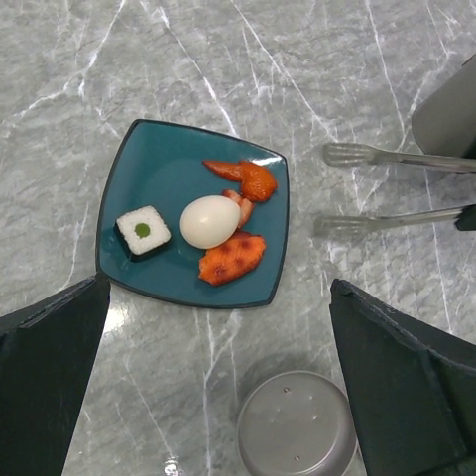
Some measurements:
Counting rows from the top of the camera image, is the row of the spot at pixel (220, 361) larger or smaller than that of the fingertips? larger
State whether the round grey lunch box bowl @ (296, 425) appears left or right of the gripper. right
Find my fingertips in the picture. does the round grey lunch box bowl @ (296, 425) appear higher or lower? lower
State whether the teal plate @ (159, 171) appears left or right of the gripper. left
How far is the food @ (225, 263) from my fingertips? 222 mm
